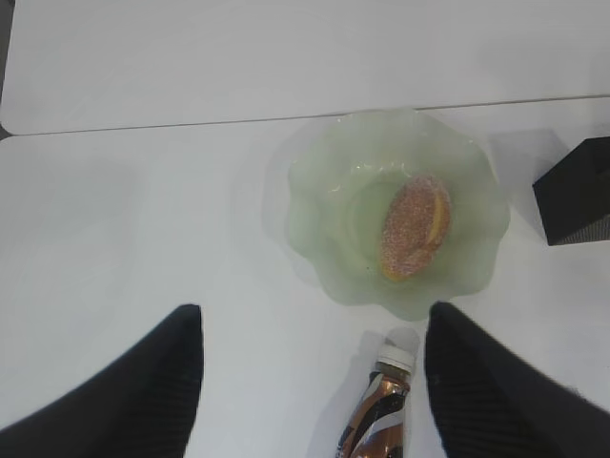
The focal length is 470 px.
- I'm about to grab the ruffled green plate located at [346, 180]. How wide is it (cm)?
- 21.1 cm
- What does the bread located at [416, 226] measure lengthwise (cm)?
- 11.0 cm
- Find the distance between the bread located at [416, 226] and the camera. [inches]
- 17.5 in
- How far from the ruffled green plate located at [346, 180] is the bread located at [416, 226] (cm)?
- 10.7 cm
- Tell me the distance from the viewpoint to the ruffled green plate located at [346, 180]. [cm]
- 51.9 cm
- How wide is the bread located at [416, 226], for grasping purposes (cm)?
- 5.7 cm
